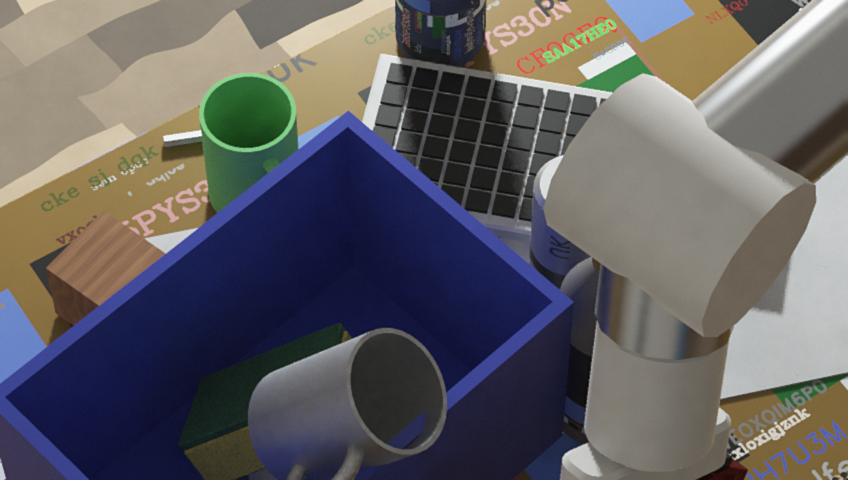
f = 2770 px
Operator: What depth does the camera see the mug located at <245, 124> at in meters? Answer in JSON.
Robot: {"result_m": 1.92}
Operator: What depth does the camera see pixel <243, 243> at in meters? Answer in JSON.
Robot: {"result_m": 1.76}
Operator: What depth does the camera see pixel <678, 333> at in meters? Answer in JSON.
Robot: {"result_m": 1.40}
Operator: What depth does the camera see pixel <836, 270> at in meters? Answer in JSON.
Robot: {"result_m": 1.90}
